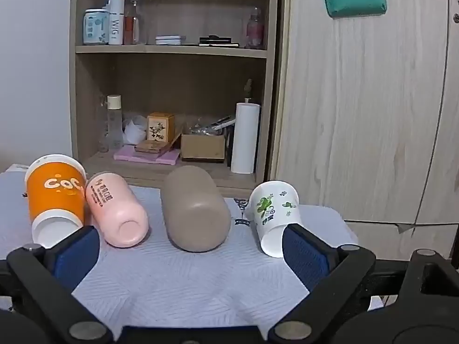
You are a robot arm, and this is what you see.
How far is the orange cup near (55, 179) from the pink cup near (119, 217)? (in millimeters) 98
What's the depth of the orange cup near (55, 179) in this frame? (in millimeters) 396
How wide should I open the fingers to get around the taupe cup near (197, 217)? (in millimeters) 70
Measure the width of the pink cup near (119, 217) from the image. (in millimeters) 54
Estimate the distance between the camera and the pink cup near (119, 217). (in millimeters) 370
